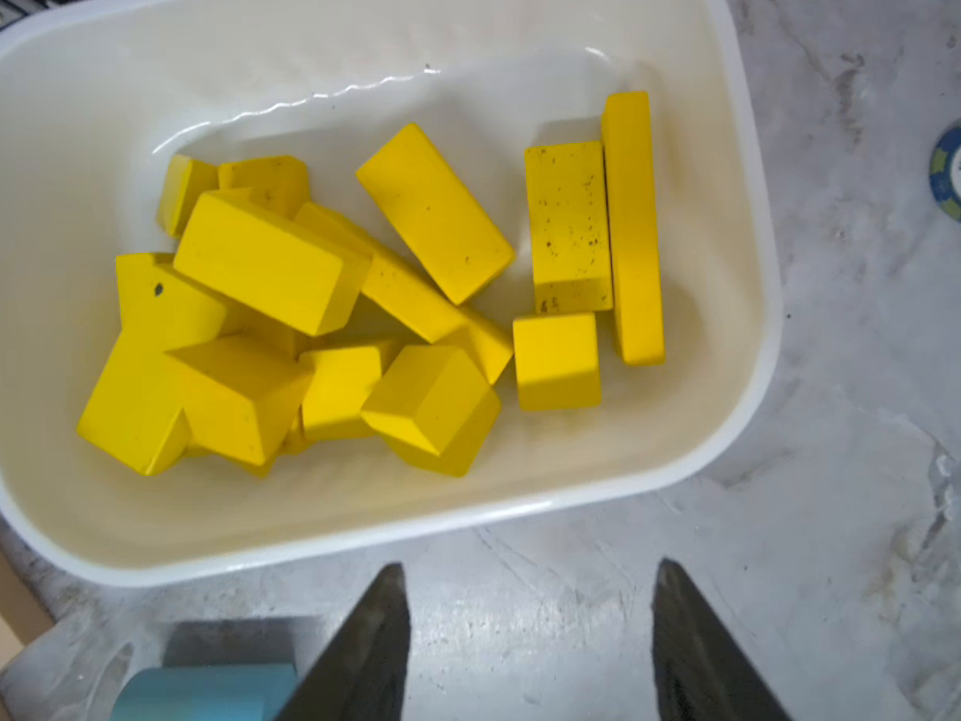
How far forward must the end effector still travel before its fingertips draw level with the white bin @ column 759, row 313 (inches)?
Approx. 2.8 in.
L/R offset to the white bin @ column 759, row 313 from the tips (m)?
About 0.065 m right, I think.
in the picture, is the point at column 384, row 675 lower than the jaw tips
Yes.
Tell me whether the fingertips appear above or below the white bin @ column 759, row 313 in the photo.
The fingertips appear below the white bin @ column 759, row 313 in the photo.
